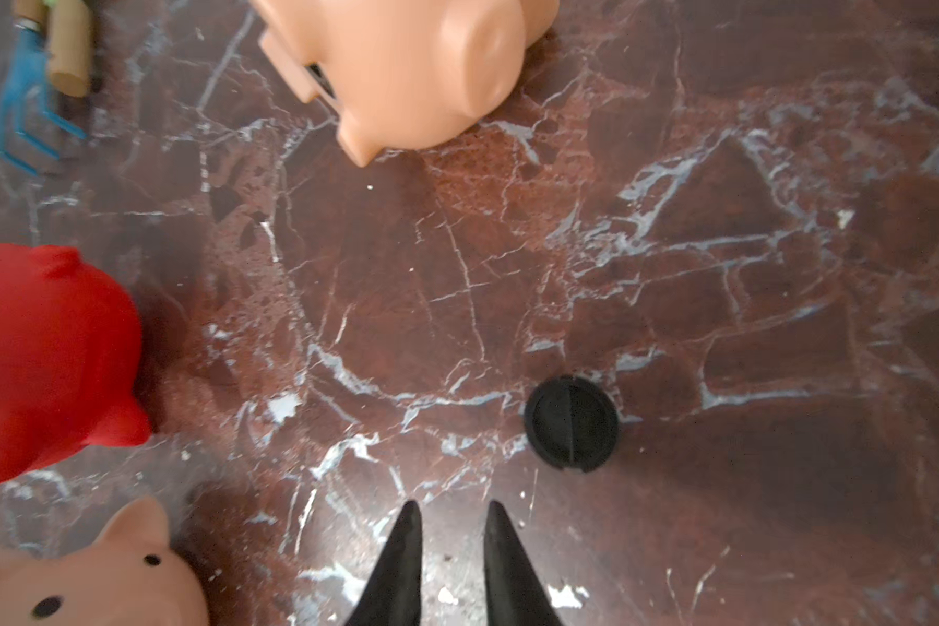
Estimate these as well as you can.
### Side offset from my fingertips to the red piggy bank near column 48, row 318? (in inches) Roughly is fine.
Left 8in.

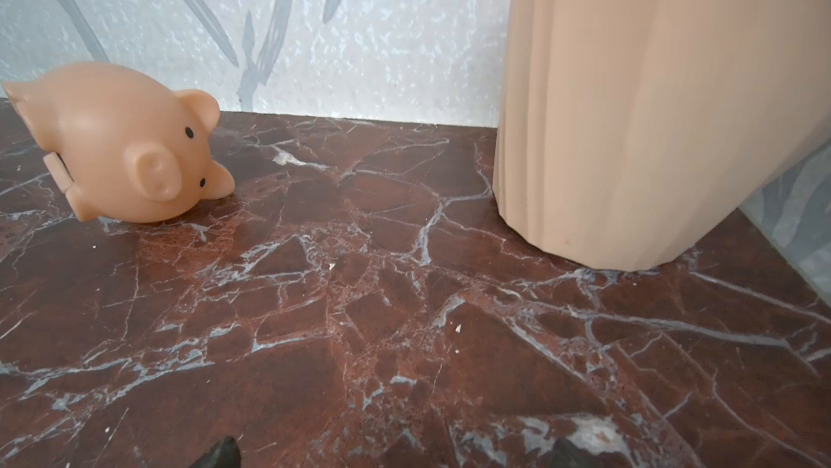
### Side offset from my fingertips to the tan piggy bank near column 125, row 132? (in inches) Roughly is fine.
Left 7in.

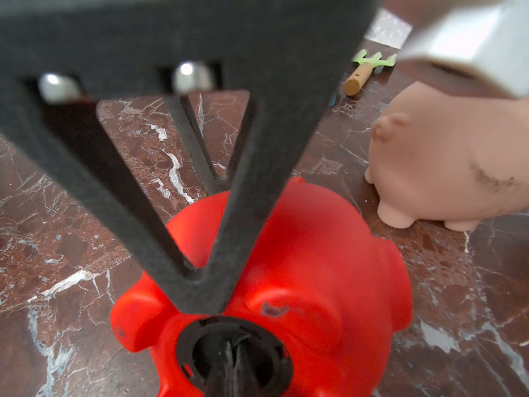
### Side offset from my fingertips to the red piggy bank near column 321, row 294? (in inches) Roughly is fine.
Right 1in.

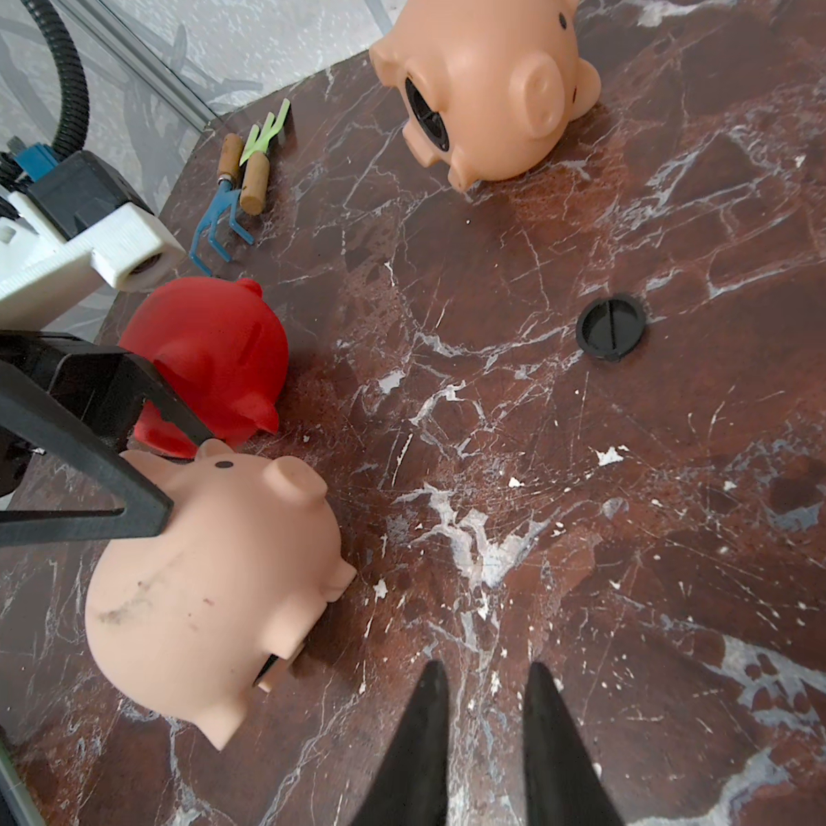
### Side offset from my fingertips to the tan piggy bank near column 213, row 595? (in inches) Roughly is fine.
Left 5in.

